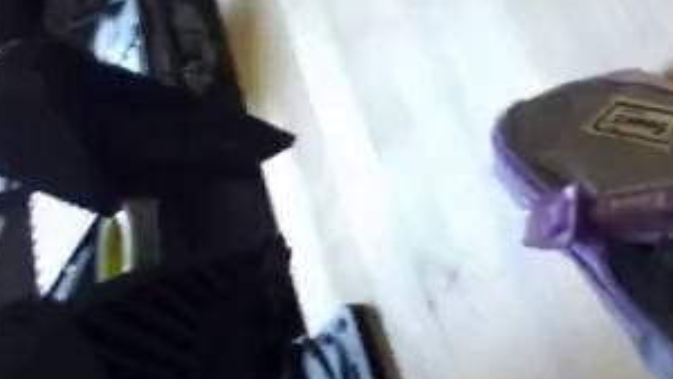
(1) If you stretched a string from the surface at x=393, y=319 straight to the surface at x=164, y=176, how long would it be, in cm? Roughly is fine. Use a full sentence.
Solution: The distance from the surface at x=393, y=319 to the surface at x=164, y=176 is 23cm.
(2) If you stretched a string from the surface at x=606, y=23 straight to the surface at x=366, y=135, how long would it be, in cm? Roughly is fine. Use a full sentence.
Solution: The distance from the surface at x=606, y=23 to the surface at x=366, y=135 is 20cm.
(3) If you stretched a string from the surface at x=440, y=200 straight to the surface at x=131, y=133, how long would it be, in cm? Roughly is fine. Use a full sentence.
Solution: The distance from the surface at x=440, y=200 to the surface at x=131, y=133 is 21cm.
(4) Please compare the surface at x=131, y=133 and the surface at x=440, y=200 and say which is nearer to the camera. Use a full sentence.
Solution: Of the two, the surface at x=131, y=133 and the surface at x=440, y=200, the one nearest the camera is the surface at x=131, y=133.
